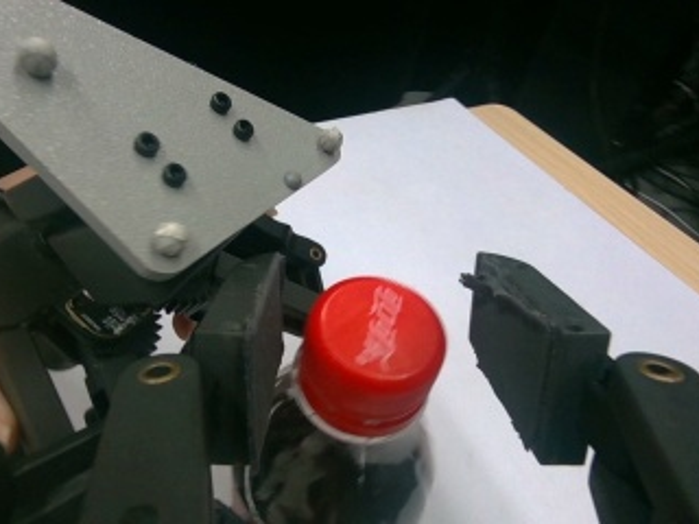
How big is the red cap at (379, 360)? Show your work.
Physical size ≈ 2.8 cm
Edge pixels: (304, 335), (435, 379)
Size in the image = √((435 - 304)² + (379 - 335)²) = 138 px
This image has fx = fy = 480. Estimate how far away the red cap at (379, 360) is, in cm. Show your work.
Depth = focal length × physical size / size in the image = 480 × 2.8 / 138 = 9.7 cm
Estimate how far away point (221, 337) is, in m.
0.086
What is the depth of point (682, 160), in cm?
168.1
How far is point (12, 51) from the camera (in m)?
0.068
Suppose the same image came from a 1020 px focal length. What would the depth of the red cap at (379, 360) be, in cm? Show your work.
Depth = focal length × physical size / size in the image = 1020 × 2.8 / 138 = 20.7 cm
